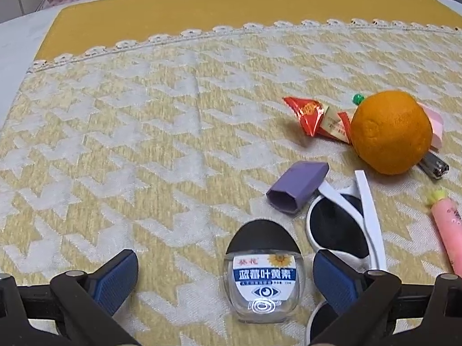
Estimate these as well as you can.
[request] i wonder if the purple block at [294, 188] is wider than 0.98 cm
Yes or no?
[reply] Yes
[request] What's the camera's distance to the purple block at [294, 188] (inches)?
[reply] 7.0 in
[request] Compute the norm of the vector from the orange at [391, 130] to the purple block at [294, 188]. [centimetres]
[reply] 6.7 cm
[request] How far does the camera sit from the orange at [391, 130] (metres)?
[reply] 0.174 m
